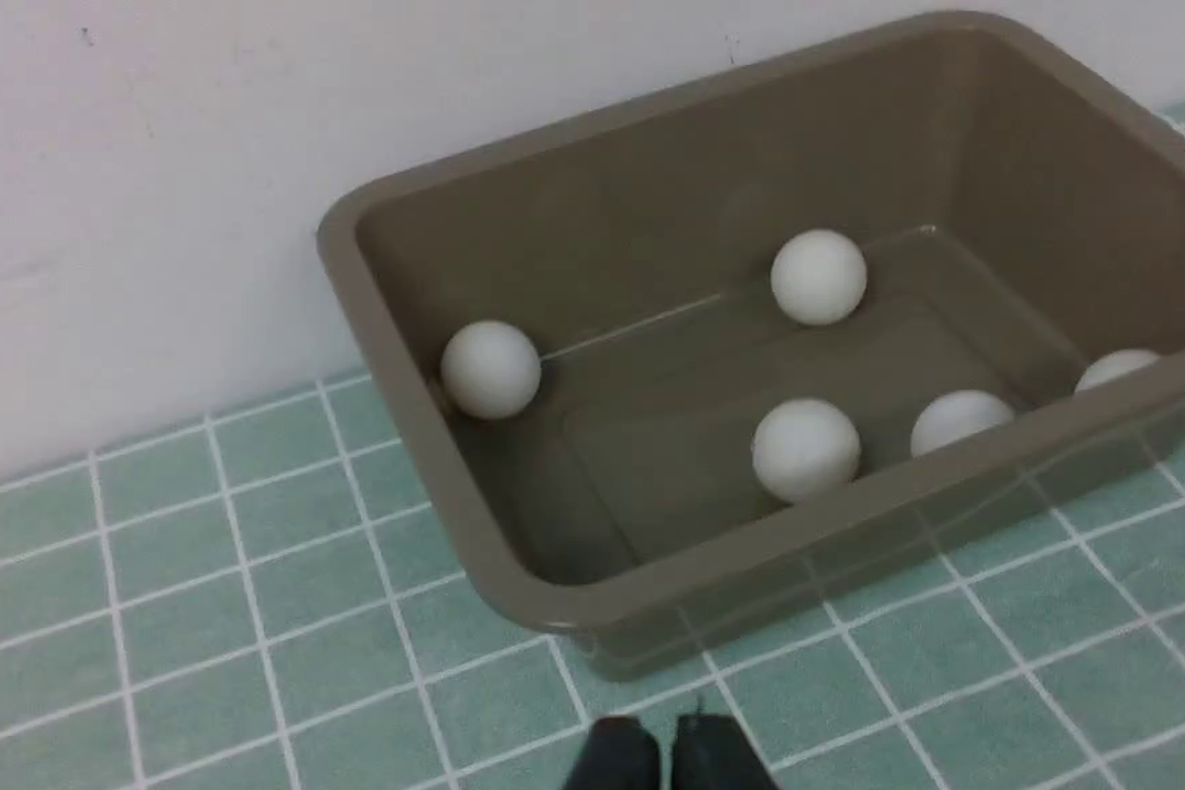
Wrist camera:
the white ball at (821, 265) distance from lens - 48.2 cm.
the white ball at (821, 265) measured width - 3.8 cm.
